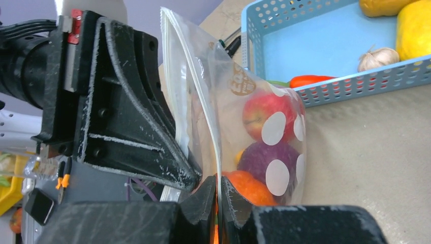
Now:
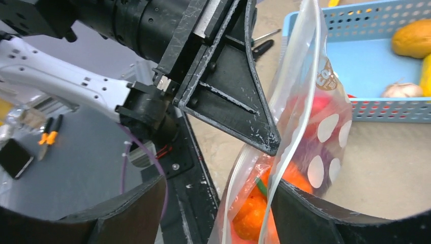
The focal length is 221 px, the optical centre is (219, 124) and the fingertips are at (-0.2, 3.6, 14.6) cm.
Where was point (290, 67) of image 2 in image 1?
[176, 94]
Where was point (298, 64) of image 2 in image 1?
[183, 90]
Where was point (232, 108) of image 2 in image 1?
[135, 150]
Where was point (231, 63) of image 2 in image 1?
[123, 103]
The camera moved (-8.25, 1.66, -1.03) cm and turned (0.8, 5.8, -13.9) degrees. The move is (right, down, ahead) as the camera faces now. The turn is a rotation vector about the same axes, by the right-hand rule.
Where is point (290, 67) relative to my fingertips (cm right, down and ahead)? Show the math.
Same point in image 1: (176, 94)
Lens distortion: small
With the camera's turn undone = (176, 94) rotated by (-0.8, -5.8, 13.9) degrees = (161, 84)
Shift in x = 161 - 290 = -129 px
Pixels from centre = 161 - 219 = -58 px
Depth = (focal length · move right - pixels from centre · move ahead) / shift = (221 · (-8.25) - (-58) · (-1.03)) / (-129) = (-1823.25 - 59.74) / (-129) = -1882.99 / (-129) = 14.6 cm
Right of the camera = (x - centre x) · depth / focal length = (290 - 219) · 14.6 / 221 = 4.7 cm
Down from the camera = (y - centre y) · depth / focal length = (67 - 124) · 14.6 / 221 = -3.8 cm
From the fingertips = (right, down, depth) - fingertips = (4.7, -3.8, 14.6) - (-0.2, 3.6, 14.6) = (4.9, -7.4, 0.0) cm
If I closed now, would that point be between the fingertips? no
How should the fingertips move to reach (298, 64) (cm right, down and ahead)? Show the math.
Same point in image 1: (183, 90)
Lens distortion: small
With the camera's turn undone = (183, 90) rotated by (-0.8, -5.8, 13.9) degrees = (169, 82)
Shift in x = 169 - 298 = -129 px
Pixels from centre = 169 - 219 = -50 px
Depth = (focal length · move right - pixels from centre · move ahead) / shift = (221 · (-8.25) - (-50) · (-1.03)) / (-129) = (-1823.25 - 51.5) / (-129) = -1874.75 / (-129) = 14.5 cm
Right of the camera = (x - centre x) · depth / focal length = (298 - 219) · 14.5 / 221 = 5.2 cm
Down from the camera = (y - centre y) · depth / focal length = (64 - 124) · 14.5 / 221 = -3.9 cm
From the fingertips = (right, down, depth) - fingertips = (5.2, -3.9, 14.5) - (-0.2, 3.6, 14.6) = (5.4, -7.5, -0.1) cm
If I closed now, would that point be between the fingertips? no
